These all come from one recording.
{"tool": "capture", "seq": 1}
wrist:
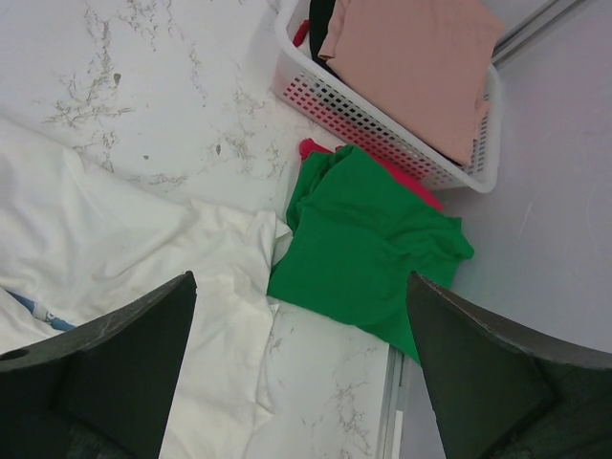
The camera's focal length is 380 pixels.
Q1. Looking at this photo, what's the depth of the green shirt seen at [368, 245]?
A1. Around 42.3 cm

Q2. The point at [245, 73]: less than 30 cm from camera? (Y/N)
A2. N

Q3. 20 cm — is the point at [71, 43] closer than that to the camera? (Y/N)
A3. N

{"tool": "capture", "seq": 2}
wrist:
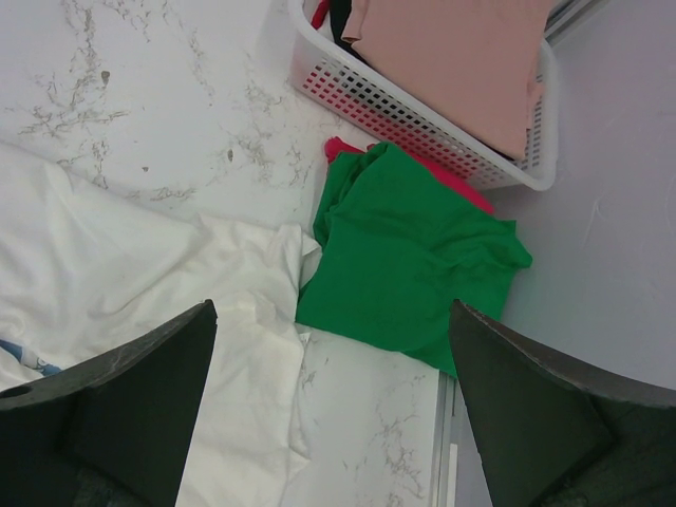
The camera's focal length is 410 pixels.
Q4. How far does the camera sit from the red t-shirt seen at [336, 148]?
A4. Around 45.3 cm

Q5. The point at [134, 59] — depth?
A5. Around 39.0 cm

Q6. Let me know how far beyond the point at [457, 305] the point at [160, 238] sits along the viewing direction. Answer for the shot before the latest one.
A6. Around 25.2 cm

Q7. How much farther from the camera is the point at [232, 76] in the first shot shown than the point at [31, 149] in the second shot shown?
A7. 14.4 cm

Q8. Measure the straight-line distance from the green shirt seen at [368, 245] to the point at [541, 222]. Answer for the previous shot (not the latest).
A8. Around 20.5 cm

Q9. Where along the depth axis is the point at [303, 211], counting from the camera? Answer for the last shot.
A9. Around 42.5 cm

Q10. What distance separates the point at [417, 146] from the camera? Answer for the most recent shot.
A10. Around 47.6 cm

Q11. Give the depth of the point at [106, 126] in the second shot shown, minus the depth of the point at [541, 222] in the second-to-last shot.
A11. -7.2 cm

